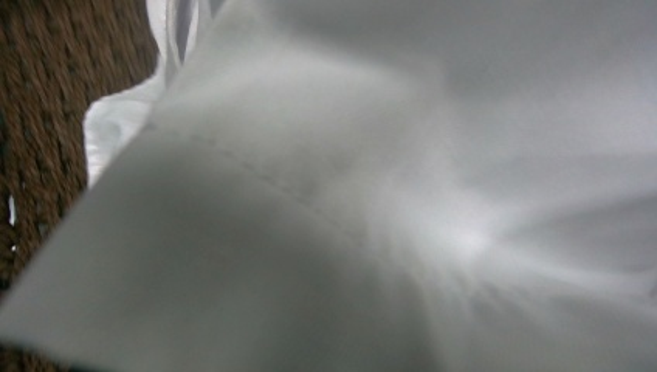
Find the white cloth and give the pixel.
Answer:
[388, 192]

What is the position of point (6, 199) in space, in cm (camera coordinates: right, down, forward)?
(-15.5, 0.6, 16.1)

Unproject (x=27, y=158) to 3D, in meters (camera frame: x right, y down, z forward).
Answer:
(-0.149, -0.014, 0.165)

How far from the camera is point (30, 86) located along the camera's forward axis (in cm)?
17.3

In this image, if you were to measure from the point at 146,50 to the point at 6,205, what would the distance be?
0.101 m

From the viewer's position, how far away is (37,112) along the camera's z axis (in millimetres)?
170

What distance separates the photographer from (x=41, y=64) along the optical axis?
0.576 feet

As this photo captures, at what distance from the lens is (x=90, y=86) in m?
0.172

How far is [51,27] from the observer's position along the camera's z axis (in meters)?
0.180

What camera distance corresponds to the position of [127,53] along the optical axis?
176mm

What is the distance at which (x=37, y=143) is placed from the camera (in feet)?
0.546

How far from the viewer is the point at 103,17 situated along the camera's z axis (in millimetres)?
181

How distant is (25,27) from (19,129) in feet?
0.193
